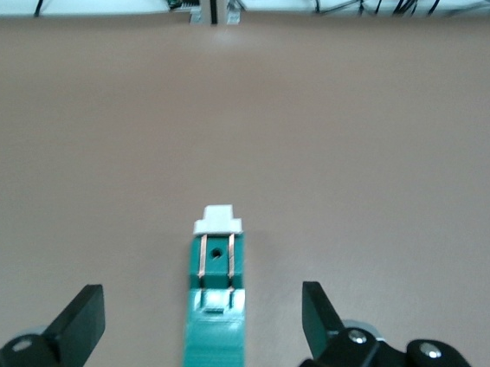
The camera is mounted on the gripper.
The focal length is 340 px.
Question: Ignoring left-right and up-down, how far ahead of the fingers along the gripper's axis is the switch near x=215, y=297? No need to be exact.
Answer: 8 cm

